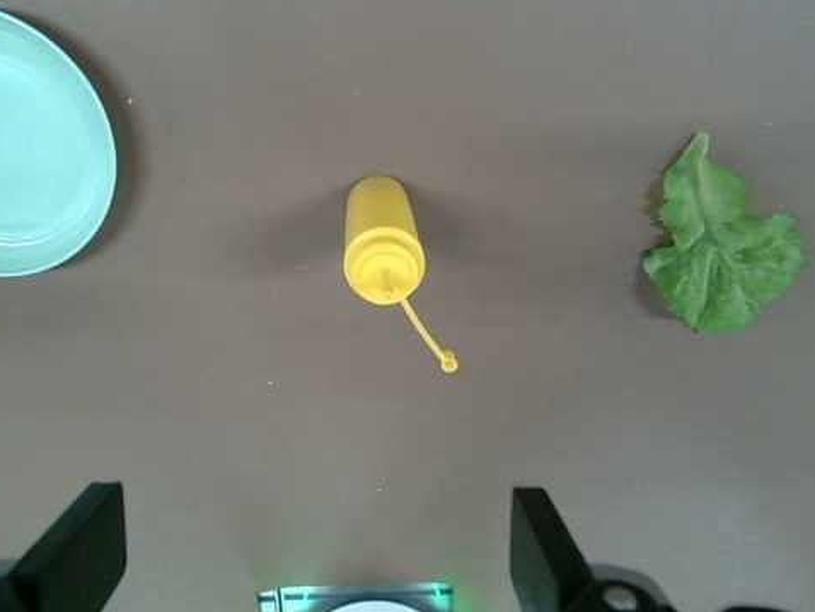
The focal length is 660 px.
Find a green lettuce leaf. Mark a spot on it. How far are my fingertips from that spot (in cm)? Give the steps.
Where the fingertips would meet: at (324, 502), depth ~ 16.4 cm
Green lettuce leaf: at (728, 263), depth ~ 52.3 cm
Ahead = object depth - fingertip depth = 52.3 - 16.4 = 35.9 cm
Right of the fingertips ~ 29.9 cm
Down from the fingertips ~ -5.9 cm
Straight-line distance = sqrt(ahead**2 + right**2 + down**2) = sqrt(35.9**2 + 29.9**2 + (-5.9)**2) = 47.1 cm
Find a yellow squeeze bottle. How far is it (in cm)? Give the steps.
Location: (384, 251)
Edge pixels: (357, 291), (422, 271)
Size in pixels = sqrt((422 - 357)**2 + (291 - 271)**2) = 68 px
Real size ~ 3.9 cm
Distance from the camera = focal length * real size / size in pixels = 660 * 3.9 / 68 = 37.9 cm
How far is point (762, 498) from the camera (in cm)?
63.0
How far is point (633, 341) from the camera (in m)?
0.563
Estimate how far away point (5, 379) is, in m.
0.567
